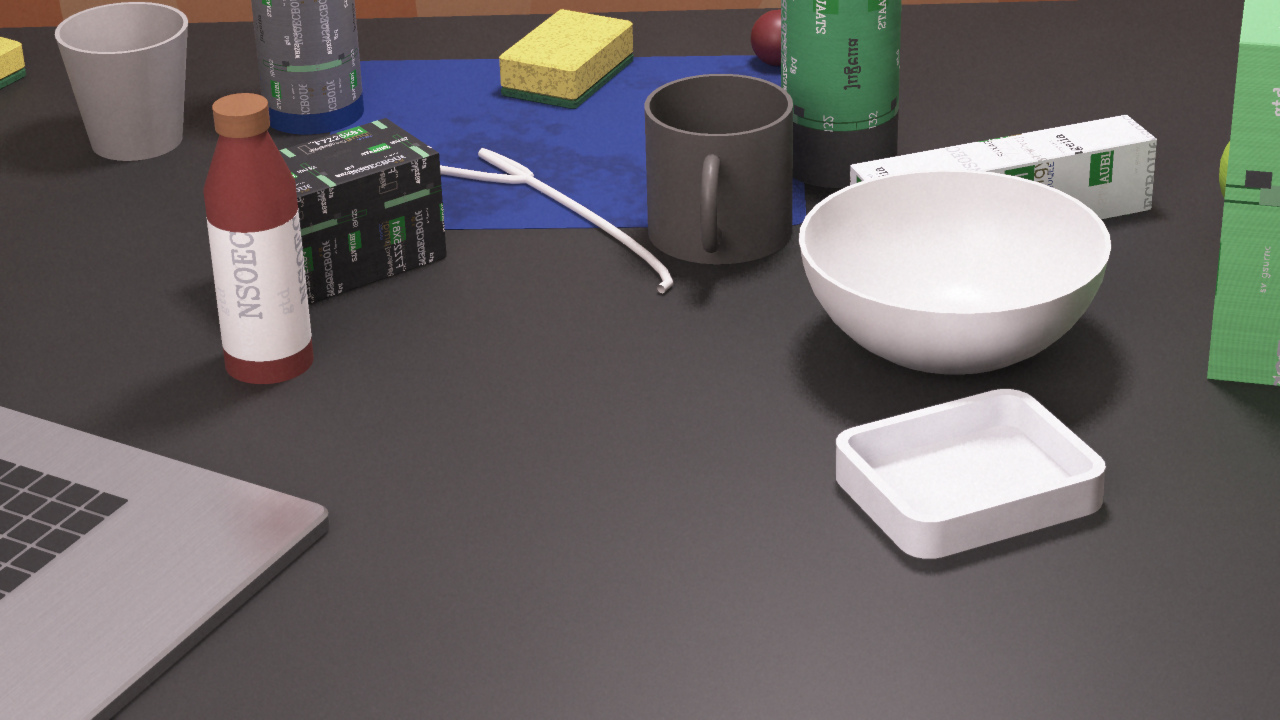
[request] dist the tray at pixel <969, 473> to the bottle at pixel <256, 247>? A rough figure will do. Use a full sentence.
[reply] Measured in 3D, the distance from the tray at pixel <969, 473> to the bottle at pixel <256, 247> is 0.4 m.
[request] For the bottle at pixel <256, 247> and the sponge at pixel <566, 59>, which is farther from the camera? Use a full sentence.
[reply] Of the pair the bottle at pixel <256, 247> and the sponge at pixel <566, 59>, the one farther out is the sponge.
[request] Please report the distance between the lens and pixel <757, 522>. A rough figure will do. Use a full sentence.
[reply] As far as I can tell, pixel <757, 522> is 1.3 m from the camera.
[request] Give the depth of pixel <31, 606> relative to the camera. A rough figure will do. Use a full sentence.
[reply] The distance between the camera and pixel <31, 606> comes out to 1.3 m.
